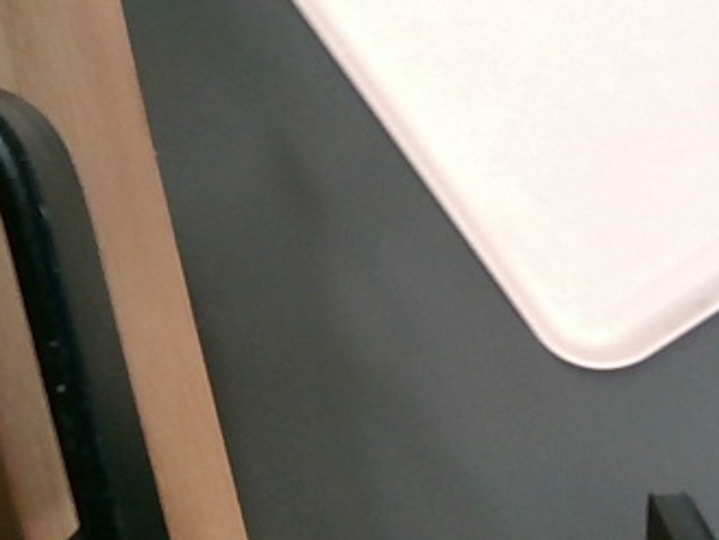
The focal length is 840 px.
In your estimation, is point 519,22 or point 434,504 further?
point 434,504

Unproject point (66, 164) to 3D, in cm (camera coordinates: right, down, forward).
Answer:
(-4.5, -1.7, 13.5)

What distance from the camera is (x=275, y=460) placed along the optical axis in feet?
1.411

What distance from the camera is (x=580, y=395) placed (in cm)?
38.8

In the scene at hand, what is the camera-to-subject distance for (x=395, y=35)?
373 mm

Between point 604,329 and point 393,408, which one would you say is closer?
point 604,329

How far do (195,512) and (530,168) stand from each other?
0.735 feet

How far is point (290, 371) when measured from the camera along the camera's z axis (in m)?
0.419

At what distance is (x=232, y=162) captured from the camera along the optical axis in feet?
1.324

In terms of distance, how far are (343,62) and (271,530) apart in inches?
9.32

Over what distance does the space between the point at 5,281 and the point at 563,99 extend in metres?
0.260

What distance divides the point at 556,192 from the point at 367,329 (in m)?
0.111

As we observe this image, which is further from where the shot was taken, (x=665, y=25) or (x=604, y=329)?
(x=604, y=329)

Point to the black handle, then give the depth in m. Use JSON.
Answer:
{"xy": [66, 356], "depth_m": 0.121}

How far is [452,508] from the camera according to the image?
0.414 metres

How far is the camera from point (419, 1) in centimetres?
36.7

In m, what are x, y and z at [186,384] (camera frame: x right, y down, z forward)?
(-0.044, 0.029, 0.224)

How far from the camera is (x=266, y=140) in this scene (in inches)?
15.66
